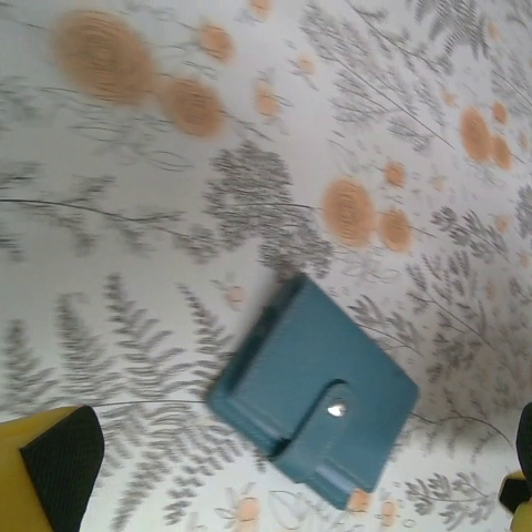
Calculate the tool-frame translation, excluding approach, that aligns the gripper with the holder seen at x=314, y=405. 0.4 centimetres right and 7.9 centimetres down
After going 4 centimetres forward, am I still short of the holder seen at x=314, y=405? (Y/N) Y
